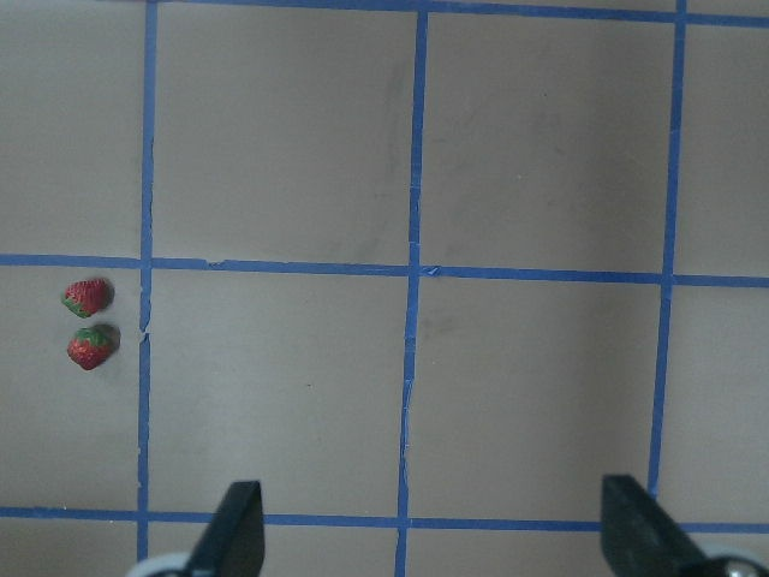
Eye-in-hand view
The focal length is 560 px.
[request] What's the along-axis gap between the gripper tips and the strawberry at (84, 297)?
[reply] Looks like 319 mm.
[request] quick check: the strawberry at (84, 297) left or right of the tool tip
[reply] left
